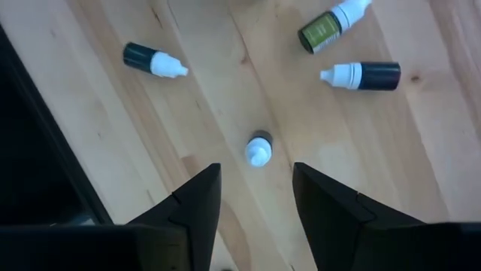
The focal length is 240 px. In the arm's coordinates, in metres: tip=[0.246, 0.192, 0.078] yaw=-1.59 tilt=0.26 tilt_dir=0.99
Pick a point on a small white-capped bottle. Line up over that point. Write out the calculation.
Small white-capped bottle: pixel (258, 149)
Where the gripper would land: (273, 142)
Offset right in the picture: about -0.009 m
Offset up in the picture: about -0.001 m
Picture right, in the arm's axes = (cos(yaw), sin(yaw)) = (cos(-1.59), sin(-1.59)) = (-0.019, -1.000)
Picture up, in the arm's axes = (-sin(yaw), cos(yaw)) = (1.000, -0.019)
Move = offset right * picture right + offset up * picture up = -0.009 * (-0.019, -1.000) + (-0.001) * (1.000, -0.019) = (-0.001, 0.009) m
New position = tip + move = (0.246, 0.192) + (-0.001, 0.009) = (0.245, 0.201) m
Distance to move = sqrt((-0.001)^2 + 0.009^2) = 0.009 m
Lined up before moving (within 0.02 m)? 0.009 < 0.02, so yes
